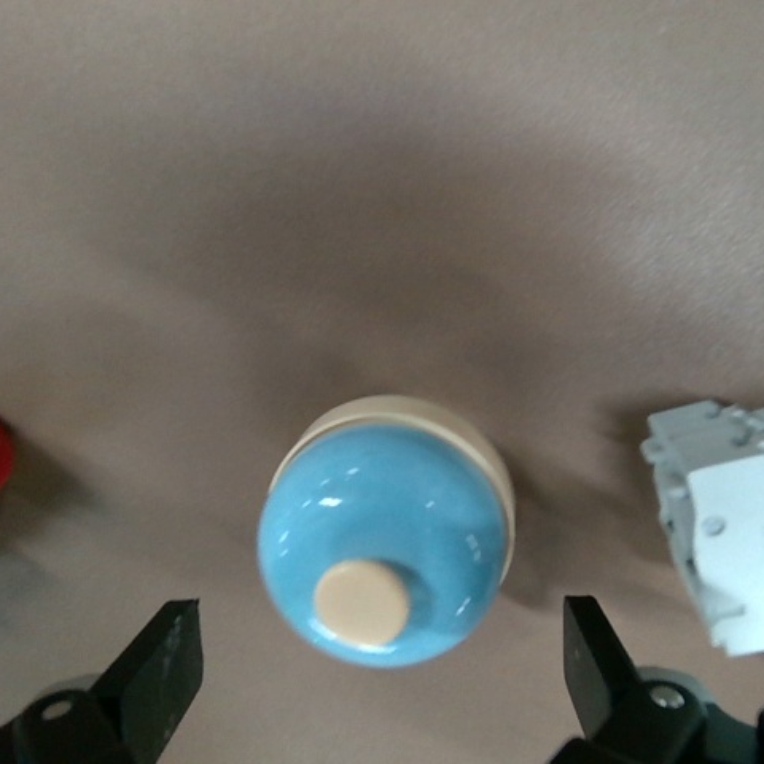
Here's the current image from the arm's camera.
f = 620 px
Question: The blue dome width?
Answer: About 5.2 centimetres.

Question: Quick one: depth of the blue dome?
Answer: I'd say 12.2 centimetres.

